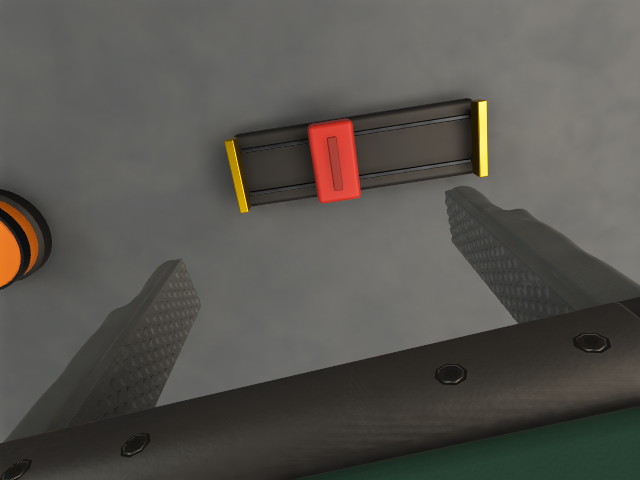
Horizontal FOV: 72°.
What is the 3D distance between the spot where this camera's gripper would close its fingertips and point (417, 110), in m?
0.147

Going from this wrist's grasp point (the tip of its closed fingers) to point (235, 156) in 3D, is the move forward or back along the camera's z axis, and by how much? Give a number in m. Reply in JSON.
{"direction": "forward", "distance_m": 0.093}

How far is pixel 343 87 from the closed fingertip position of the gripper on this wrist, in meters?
0.149

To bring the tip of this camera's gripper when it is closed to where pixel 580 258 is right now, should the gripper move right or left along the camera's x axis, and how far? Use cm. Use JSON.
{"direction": "right", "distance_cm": 6.3}

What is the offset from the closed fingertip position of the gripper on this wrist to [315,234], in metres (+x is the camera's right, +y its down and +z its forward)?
(-0.002, -0.009, 0.140)

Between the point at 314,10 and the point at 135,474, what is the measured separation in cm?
27.5

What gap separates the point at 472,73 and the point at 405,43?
49mm

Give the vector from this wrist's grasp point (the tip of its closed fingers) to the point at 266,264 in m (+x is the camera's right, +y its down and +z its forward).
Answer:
(-0.039, 0.014, 0.148)

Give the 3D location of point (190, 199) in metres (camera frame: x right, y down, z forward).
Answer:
(-0.092, -0.029, 0.315)

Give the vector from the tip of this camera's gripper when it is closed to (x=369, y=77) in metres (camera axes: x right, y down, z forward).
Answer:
(0.033, -0.111, 0.103)

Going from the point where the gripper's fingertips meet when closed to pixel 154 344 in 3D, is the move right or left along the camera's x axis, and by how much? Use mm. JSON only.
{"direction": "left", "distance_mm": 53}

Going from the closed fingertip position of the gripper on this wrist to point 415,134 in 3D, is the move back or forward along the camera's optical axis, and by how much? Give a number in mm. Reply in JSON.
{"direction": "forward", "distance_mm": 104}

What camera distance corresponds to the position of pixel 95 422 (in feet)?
0.256

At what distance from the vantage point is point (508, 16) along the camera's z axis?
27.7 cm

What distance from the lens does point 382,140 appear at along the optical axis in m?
0.291

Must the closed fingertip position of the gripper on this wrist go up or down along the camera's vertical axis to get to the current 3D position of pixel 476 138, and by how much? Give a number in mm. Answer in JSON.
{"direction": "up", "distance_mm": 69}

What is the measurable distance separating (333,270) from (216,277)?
0.293 feet

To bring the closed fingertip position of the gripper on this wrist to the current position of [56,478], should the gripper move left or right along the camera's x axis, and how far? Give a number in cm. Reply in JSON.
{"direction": "left", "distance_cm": 3.9}

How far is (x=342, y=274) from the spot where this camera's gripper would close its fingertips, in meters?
0.154

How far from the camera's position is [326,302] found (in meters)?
0.345
